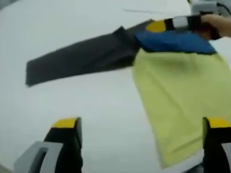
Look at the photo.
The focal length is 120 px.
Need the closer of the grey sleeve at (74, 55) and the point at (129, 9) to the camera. the grey sleeve at (74, 55)
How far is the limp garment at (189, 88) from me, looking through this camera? 25.3 centimetres
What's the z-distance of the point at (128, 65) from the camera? 28.8 centimetres
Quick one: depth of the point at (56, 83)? 26.1 centimetres
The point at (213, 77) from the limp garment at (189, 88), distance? 11.4 centimetres
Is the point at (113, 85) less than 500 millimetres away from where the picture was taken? yes
